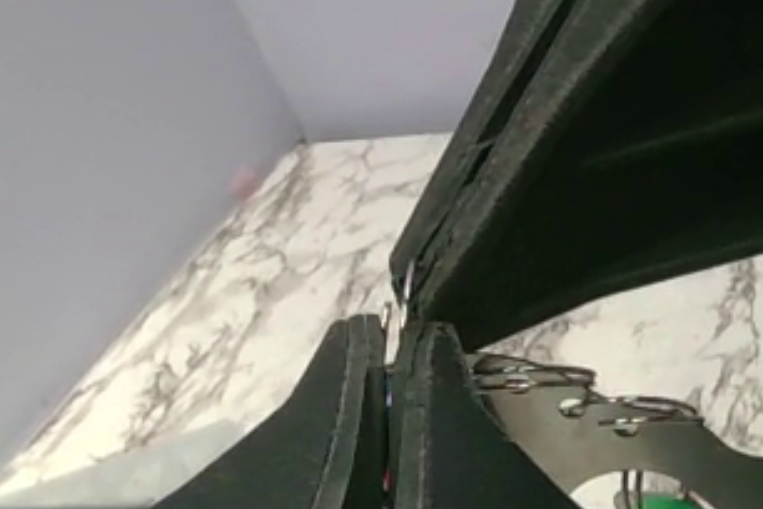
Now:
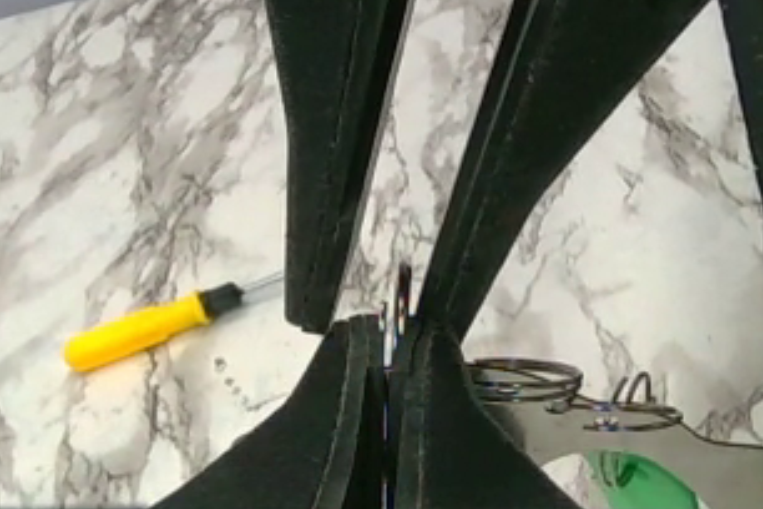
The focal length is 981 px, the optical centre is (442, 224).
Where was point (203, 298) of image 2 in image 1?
hidden
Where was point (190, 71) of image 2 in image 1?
hidden
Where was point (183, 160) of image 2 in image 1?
hidden
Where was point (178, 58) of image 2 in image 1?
hidden
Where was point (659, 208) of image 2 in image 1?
out of view
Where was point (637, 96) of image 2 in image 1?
out of view
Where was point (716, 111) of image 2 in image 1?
out of view
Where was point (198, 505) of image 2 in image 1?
on the gripper
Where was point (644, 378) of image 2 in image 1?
out of view
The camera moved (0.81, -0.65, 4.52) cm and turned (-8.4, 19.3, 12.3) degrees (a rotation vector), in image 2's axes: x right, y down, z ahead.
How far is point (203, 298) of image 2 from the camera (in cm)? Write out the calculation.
Match in image 1: hidden, so can't triangulate
Estimated depth ≈ 50.7 cm
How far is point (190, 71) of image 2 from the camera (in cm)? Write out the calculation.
Match in image 1: hidden, so can't triangulate
Estimated depth ≈ 67.1 cm
